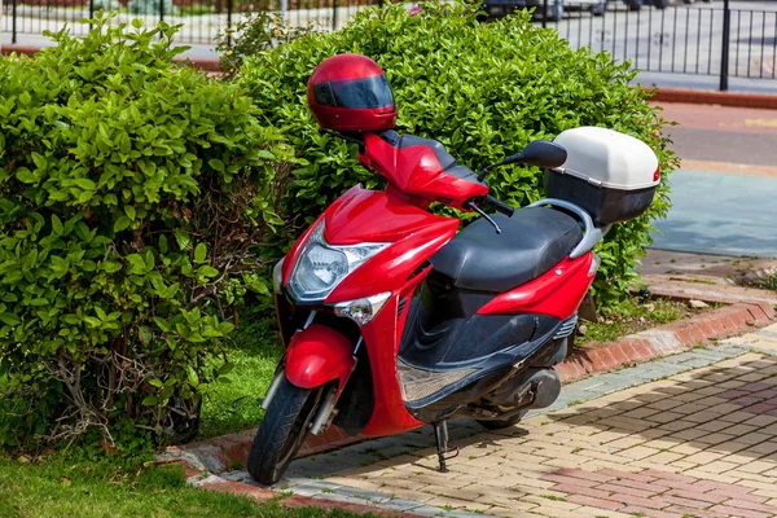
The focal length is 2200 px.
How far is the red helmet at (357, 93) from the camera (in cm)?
828.7
